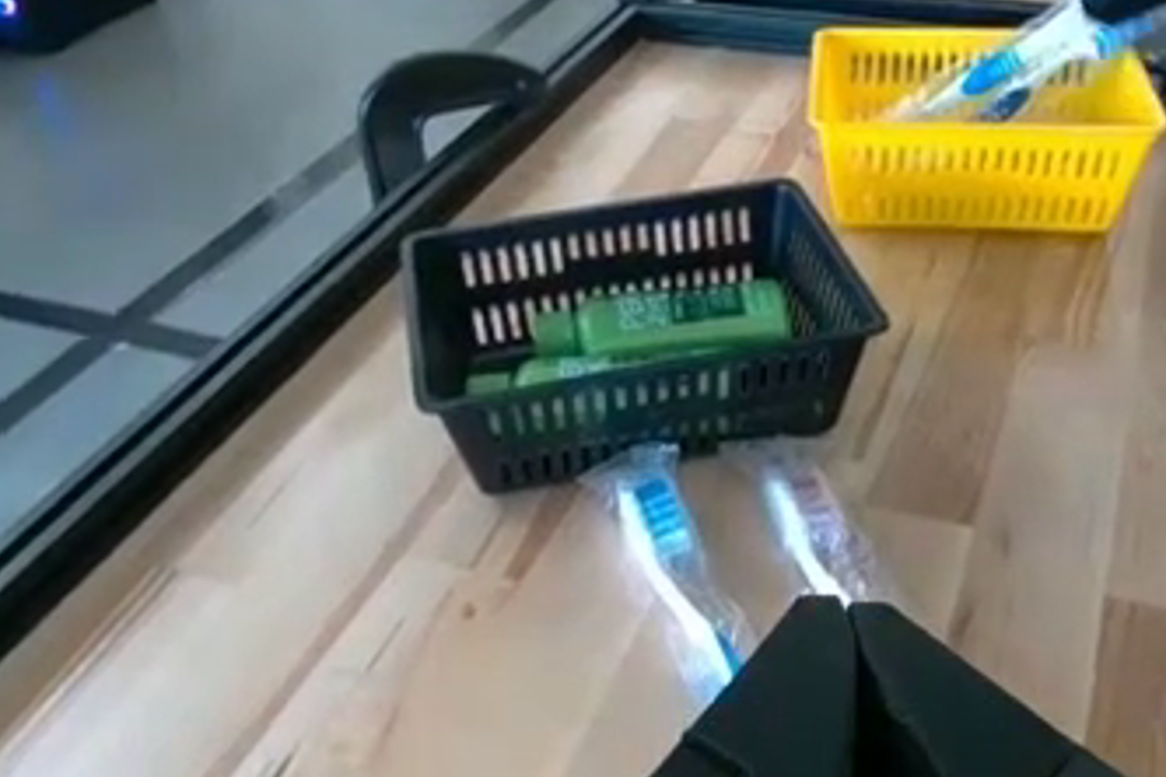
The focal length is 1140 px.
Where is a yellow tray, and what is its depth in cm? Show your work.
Pixel: (1038, 169)
Edges: (812, 125), (1155, 135)
Span in the image = √((1155 - 812)² + (135 - 125)²) = 343 px
Physical span ≈ 14.5 cm
Depth = focal length · physical span / span in the image = 1140 · 14.5 / 343 = 48.2 cm
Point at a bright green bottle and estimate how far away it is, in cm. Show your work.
Pixel: (649, 323)
Edges: (533, 335), (787, 310)
Span in the image = √((787 - 533)² + (335 - 310)²) = 255 px
Physical span ≈ 9.8 cm
Depth = focal length · physical span / span in the image = 1140 · 9.8 / 255 = 43.8 cm
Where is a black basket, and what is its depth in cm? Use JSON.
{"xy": [526, 267], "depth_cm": 44.7}
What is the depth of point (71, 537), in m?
0.367
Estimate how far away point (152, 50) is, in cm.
320.8
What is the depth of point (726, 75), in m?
0.678
